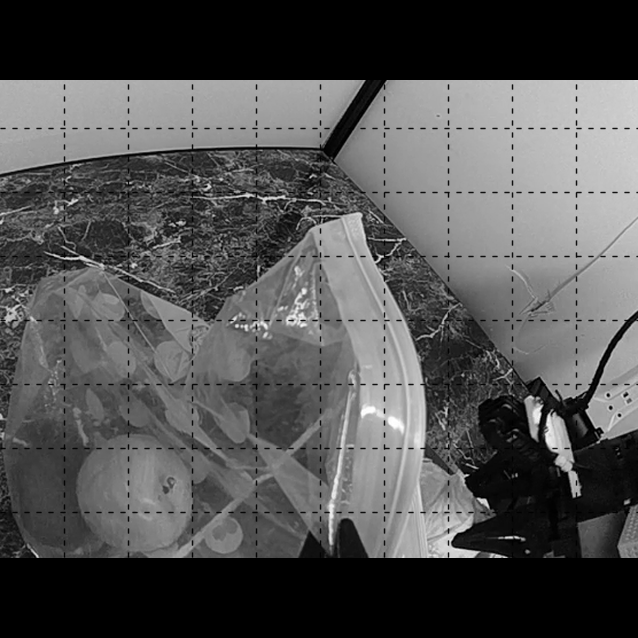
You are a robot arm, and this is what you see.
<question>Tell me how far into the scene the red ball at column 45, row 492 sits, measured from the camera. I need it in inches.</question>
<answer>Approximately 8.1 inches.</answer>
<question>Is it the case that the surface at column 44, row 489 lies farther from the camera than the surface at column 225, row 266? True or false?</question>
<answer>False.</answer>
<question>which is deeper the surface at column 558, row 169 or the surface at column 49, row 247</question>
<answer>The surface at column 558, row 169.</answer>
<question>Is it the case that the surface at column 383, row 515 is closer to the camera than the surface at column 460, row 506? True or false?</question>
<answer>True.</answer>
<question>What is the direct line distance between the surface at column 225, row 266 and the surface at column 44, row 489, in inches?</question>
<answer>Approximately 14.2 inches.</answer>
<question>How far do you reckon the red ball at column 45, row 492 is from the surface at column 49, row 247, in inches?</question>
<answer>Approximately 12.0 inches.</answer>
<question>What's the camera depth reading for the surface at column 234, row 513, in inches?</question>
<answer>Approximately 10.0 inches.</answer>
